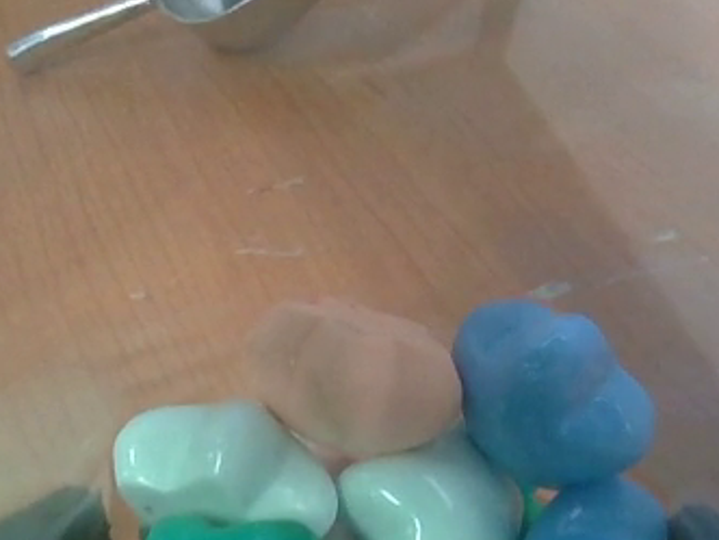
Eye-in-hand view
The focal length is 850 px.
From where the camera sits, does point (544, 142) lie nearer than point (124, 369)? nope
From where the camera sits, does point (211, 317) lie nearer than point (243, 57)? yep
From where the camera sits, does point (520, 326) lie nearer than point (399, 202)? yep
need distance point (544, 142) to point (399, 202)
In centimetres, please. 5.7
